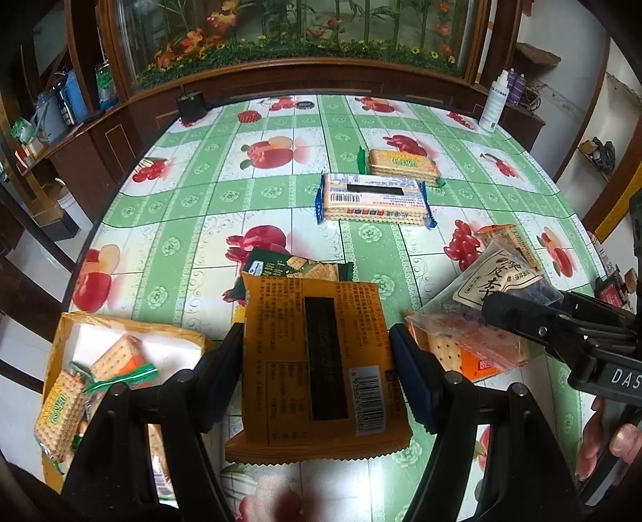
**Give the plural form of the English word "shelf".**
Shelves

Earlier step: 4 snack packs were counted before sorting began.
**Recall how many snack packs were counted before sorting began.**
4 snack packs

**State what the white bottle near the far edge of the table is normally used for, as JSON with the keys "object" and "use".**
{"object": "white bottle", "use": "holding and dispensing a liquid"}

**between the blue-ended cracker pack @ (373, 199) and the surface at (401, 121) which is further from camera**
surface at (401, 121)

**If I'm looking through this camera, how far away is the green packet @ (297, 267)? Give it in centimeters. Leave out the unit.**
19.7

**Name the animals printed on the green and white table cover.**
No animals; it's printed with fruit.

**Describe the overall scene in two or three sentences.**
A table with a green and white fruit-patterned cover holds several packaged snacks, an open box with more packs inside, and a white bottle near the far edge. Black gripper arms reach in from the bottom of the view, and a hand is visible at the right. Behind the table is a wooden-framed panel with a picture of plants and flowers.

